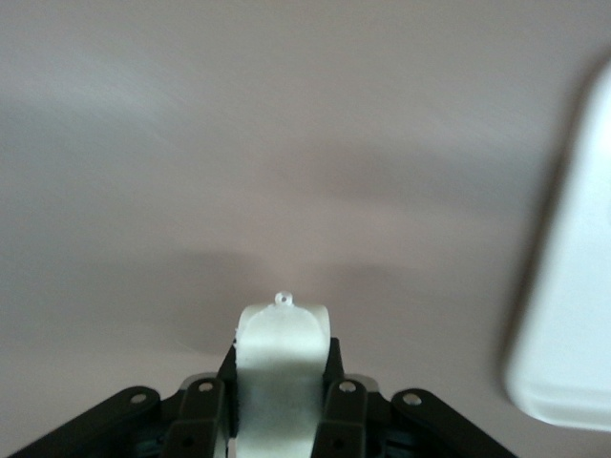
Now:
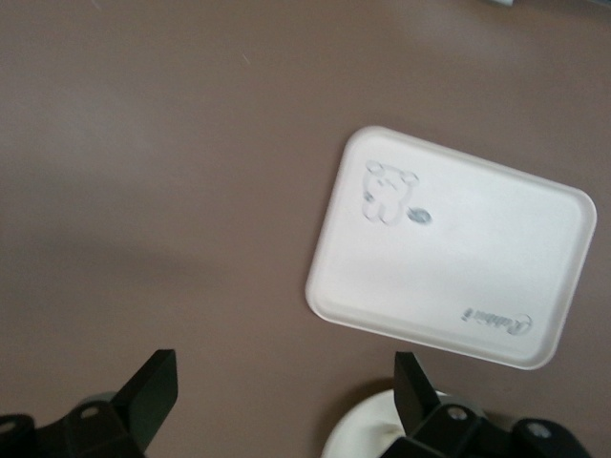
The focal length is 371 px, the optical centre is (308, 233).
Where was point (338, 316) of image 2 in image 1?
[567, 409]
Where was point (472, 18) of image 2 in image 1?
out of view
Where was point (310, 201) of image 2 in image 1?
[514, 220]
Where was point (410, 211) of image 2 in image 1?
out of view
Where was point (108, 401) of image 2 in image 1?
on the gripper
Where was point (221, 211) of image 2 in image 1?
[345, 262]
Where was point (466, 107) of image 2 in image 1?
out of view
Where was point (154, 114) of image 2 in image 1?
[188, 90]
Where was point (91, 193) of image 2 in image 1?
[102, 264]
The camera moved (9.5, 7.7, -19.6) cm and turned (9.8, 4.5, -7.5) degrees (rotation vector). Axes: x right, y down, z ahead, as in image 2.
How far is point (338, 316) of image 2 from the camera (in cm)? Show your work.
Same point in image 1: (567, 409)
Lens distortion: small
Corrected for the turn = (567, 409) rotated by (-9.8, -4.5, 7.5) degrees = (521, 517)
Shift in y = 517 - 316 = 201 px
Pixels from centre = 517 - 233 = 284 px
Depth = (focal length * move down - pixels from centre * move ahead) / shift = (371 * 7.7 - 284 * (-19.6)) / 201 = (2856.7 - (-5566.4)) / 201 = 8423.1 / 201 = 41.9 cm
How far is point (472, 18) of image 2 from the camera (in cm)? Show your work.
Same point in image 1: out of view, so can't triangulate
Depth by eye ≈ 40.8 cm
